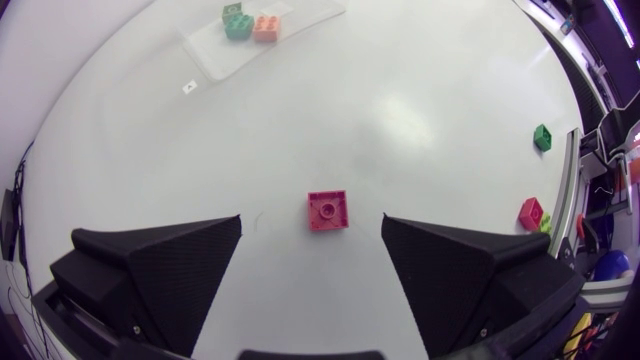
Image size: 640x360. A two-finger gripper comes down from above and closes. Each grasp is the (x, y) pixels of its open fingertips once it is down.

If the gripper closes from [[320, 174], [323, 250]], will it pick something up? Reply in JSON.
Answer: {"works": true}

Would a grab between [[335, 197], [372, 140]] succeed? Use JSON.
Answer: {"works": false, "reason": "finger_hits_object"}

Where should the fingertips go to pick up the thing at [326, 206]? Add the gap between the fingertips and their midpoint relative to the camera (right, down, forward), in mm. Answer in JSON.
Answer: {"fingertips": [[296, 214], [356, 209]], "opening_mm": 54, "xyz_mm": [14, 44, 198]}

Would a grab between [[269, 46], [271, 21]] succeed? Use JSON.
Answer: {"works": true}

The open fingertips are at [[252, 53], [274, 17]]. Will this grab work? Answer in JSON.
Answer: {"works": true}

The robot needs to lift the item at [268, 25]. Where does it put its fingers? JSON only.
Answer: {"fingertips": [[251, 46], [282, 23]]}

